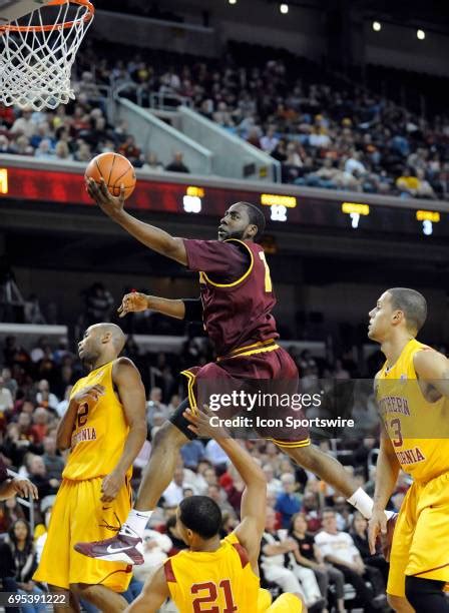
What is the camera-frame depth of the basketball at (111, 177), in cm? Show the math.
Edges: (88, 163), (134, 189)
Physical span across the view ≈ 30.1 cm
Span in pixels = √((134 - 88)² + (189 - 163)²) = 53 px
Focal length ≈ 1120 px
Distance from the camera = focal length × physical span / span in pixels = 1120 × 30.1 / 53 = 636.1 cm
